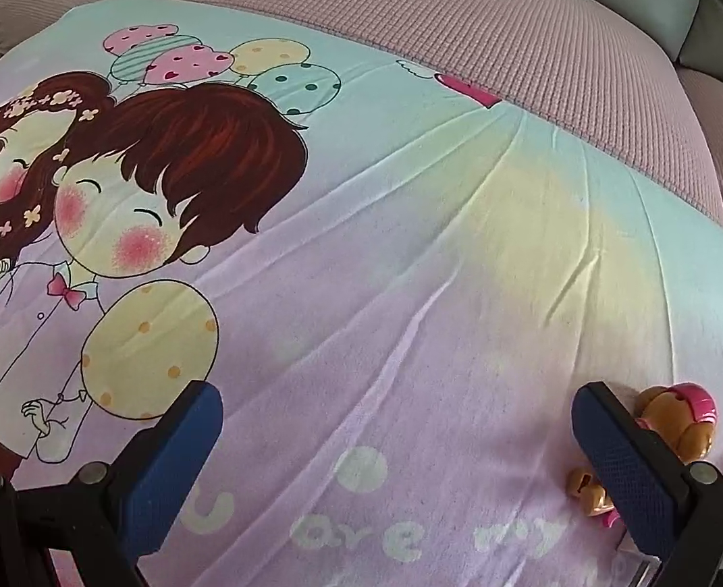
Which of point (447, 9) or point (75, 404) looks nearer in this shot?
point (75, 404)

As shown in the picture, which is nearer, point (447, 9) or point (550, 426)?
point (550, 426)

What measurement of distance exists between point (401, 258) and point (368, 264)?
1.6 centimetres

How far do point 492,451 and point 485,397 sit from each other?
0.075ft

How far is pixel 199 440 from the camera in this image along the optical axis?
0.324 ft

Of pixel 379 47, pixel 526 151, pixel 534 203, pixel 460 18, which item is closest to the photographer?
pixel 534 203

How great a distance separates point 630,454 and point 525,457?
0.275ft

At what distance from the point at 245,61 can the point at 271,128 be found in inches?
3.25

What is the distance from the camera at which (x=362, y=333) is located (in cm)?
16.9

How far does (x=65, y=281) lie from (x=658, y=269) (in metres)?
0.326

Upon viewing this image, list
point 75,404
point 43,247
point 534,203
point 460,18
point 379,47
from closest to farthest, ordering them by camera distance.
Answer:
point 75,404 < point 43,247 < point 534,203 < point 379,47 < point 460,18

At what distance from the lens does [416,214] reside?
7.89 inches

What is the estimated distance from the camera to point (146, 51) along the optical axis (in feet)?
0.813

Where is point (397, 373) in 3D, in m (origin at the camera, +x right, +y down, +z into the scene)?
(0.014, 0.032, 0.163)

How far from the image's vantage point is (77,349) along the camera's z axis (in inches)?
5.96

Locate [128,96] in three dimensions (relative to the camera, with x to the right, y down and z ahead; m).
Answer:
(-0.157, -0.126, 0.220)

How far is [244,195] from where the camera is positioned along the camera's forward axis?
0.195 m

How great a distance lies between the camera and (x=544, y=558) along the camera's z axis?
131 millimetres

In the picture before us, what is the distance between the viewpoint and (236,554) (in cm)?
12.4

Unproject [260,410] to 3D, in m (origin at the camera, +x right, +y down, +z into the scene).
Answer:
(-0.039, 0.045, 0.152)

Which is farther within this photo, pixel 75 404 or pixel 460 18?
pixel 460 18

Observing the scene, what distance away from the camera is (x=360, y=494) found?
14.0 cm

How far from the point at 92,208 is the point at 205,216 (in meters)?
0.067
